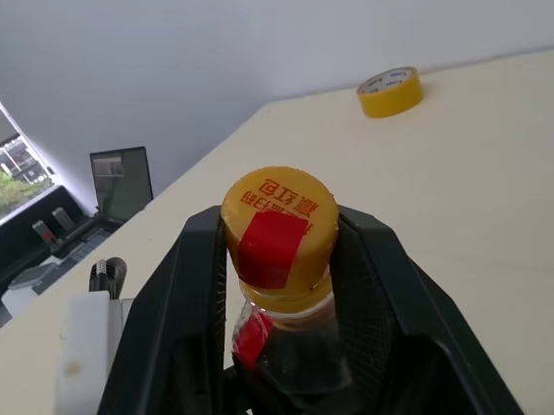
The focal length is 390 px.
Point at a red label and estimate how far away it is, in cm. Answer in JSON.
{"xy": [274, 234], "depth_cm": 8.2}
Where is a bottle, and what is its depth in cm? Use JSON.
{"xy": [277, 211], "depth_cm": 8.6}
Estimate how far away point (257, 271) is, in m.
0.084
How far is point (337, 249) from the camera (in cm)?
8.7
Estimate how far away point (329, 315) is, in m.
0.097
